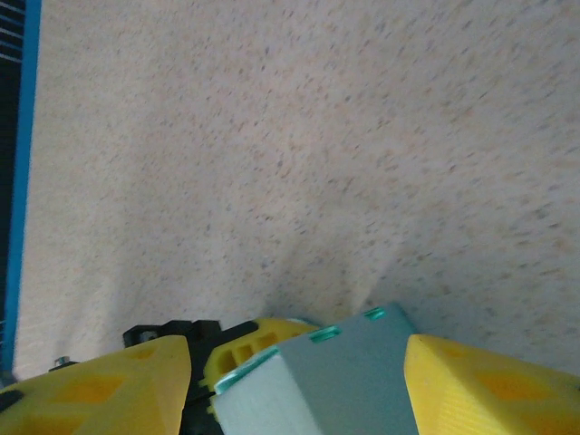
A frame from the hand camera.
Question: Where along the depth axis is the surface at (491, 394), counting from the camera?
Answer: I'd estimate 2.5 inches.

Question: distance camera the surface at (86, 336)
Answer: About 16.1 inches from the camera.

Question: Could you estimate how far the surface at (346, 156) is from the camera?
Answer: The camera is 8.6 inches from the surface at (346, 156).

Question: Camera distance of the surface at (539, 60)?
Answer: I'd estimate 6.4 inches.

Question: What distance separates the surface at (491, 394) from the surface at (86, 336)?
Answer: Approximately 17.8 inches.

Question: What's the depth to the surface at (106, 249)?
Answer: 15.1 inches or so.

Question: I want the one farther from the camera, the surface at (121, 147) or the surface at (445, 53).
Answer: I'd go with the surface at (121, 147).

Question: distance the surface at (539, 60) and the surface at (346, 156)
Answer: roughly 4.1 inches

